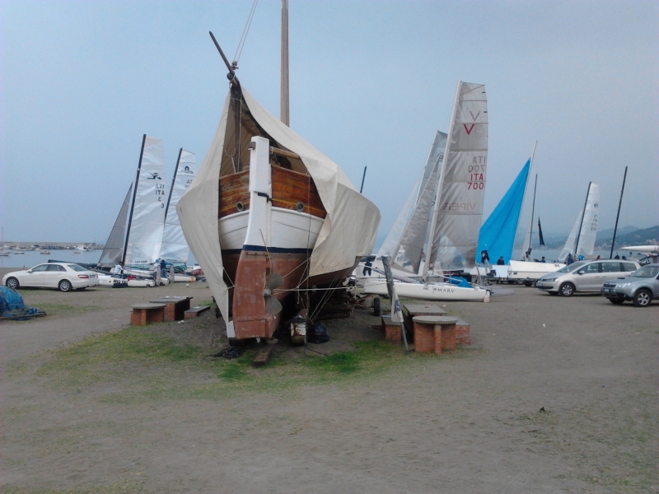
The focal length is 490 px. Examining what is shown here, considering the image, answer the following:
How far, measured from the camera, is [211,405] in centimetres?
630

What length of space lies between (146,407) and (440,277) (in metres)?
14.3

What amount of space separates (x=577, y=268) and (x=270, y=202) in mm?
16392

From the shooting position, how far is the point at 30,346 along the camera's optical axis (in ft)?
33.8

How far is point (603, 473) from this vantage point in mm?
3973

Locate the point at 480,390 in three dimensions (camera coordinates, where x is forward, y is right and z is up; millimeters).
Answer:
(6516, 2003, -1905)

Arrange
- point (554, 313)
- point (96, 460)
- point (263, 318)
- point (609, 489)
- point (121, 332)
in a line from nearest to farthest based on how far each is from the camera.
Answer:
point (609, 489)
point (96, 460)
point (263, 318)
point (121, 332)
point (554, 313)

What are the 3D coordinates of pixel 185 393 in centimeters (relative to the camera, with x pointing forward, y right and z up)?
(698, -204, -209)

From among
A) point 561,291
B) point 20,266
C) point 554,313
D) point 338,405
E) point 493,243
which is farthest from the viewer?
point 20,266

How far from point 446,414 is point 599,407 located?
5.74ft

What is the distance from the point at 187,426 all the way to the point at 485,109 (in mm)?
15412

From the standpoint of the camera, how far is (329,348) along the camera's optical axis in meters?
10.0

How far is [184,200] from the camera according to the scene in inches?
421

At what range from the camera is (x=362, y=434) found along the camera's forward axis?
5039mm

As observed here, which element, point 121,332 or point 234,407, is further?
point 121,332

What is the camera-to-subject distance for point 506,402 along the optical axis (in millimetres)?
5934

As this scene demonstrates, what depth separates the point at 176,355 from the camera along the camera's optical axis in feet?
31.0

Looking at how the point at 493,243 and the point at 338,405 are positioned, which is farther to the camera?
the point at 493,243

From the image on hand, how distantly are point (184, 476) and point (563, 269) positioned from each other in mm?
21047

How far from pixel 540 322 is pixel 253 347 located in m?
7.68

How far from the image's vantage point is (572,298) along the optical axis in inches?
772

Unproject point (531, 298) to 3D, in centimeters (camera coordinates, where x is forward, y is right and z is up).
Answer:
(2014, 828, -211)

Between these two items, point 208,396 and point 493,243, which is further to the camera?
point 493,243
